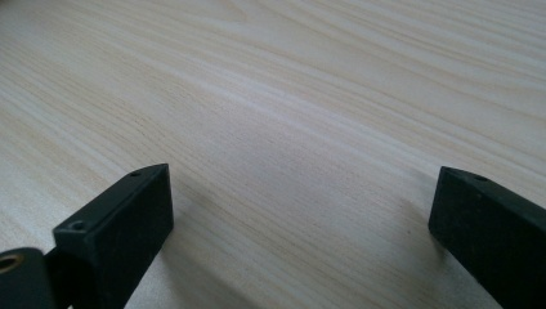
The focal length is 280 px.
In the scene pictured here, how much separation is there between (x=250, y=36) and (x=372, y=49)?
0.203ft

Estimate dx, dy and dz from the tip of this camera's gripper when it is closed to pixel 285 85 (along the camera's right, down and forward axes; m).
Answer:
(-0.003, -0.038, 0.016)

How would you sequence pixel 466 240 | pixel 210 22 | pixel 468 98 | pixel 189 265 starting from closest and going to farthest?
1. pixel 466 240
2. pixel 189 265
3. pixel 468 98
4. pixel 210 22

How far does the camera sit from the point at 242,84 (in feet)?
0.424

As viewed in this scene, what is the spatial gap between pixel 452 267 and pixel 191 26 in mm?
158

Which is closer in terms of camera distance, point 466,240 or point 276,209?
point 466,240

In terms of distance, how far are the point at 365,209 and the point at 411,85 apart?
0.065 m

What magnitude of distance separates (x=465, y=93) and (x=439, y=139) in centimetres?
3.0

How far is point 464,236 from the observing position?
71 mm

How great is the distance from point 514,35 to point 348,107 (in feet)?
0.335

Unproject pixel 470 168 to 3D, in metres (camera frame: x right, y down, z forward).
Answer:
(0.079, 0.005, 0.110)

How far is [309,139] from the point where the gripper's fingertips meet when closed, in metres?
0.014

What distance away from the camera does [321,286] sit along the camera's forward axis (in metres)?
0.091

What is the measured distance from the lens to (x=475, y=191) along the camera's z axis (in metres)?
0.067

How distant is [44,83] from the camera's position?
0.131 m

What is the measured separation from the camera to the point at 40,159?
11.2 centimetres

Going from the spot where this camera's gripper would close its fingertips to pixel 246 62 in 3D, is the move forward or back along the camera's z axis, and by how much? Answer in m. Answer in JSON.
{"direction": "forward", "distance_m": 0.023}

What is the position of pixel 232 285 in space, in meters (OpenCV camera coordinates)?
(-0.013, 0.043, 0.092)

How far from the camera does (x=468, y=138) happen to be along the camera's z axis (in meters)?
0.116

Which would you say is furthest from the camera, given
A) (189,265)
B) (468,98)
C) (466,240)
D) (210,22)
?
(210,22)

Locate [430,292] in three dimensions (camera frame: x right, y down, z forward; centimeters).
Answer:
(5.1, 4.5, 9.0)

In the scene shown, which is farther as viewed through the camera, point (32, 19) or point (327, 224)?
point (32, 19)

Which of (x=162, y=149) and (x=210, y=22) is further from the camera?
(x=210, y=22)

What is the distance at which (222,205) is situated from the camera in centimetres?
10.4

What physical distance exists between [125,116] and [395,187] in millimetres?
116

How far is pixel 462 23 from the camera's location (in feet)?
0.485

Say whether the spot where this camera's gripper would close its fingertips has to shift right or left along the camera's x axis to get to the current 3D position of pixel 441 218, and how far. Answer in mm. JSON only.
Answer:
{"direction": "right", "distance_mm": 39}
